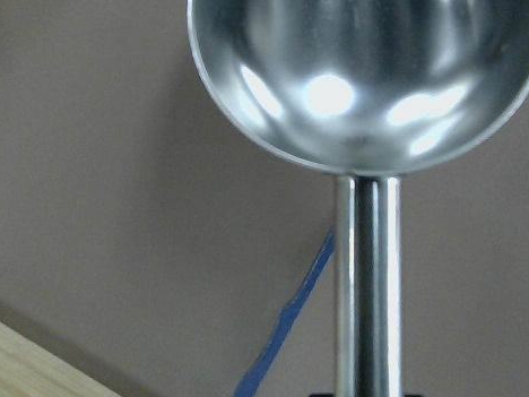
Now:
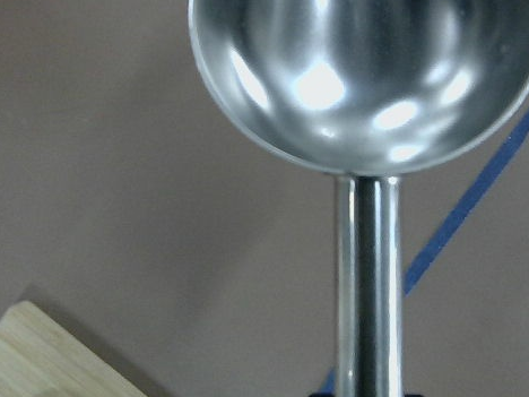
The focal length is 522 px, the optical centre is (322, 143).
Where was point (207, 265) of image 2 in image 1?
[129, 214]
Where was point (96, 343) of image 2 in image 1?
[19, 321]
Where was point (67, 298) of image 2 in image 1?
out of view
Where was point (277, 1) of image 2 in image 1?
moved
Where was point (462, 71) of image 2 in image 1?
moved
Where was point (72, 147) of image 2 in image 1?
out of view
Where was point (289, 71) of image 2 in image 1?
moved
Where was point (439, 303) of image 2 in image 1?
hidden
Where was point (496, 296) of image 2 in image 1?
[462, 196]
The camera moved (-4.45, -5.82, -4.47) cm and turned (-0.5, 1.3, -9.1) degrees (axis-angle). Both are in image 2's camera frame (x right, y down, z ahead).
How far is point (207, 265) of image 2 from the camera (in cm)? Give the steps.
Same point in image 1: (129, 214)
Lens distortion: small
Without the rotation = (129, 214) rotated by (0.5, -1.3, 9.1) degrees = (107, 177)
Shift in x = 107 - 207 = -100 px
Pixels from centre = 107 - 322 = -215 px
Depth = (focal length * move right - pixels from centre * move ahead) / shift = (522 * (-4.45) - (-215) * (-4.47)) / (-100) = (-2322.9 - 961.05) / (-100) = -3283.95 / (-100) = 32.8 cm
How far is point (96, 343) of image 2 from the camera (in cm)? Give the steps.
Same point in image 1: (19, 321)
Lens distortion: small
Without the rotation = (19, 321) rotated by (0.5, -1.3, 9.1) degrees = (-21, 267)
Shift in x = -21 - 96 = -117 px
Pixels from centre = -21 - 322 = -343 px
Depth = (focal length * move right - pixels from centre * move ahead) / shift = (522 * (-4.45) - (-343) * (-4.47)) / (-117) = (-2322.9 - 1533.21) / (-117) = -3856.11 / (-117) = 33.0 cm
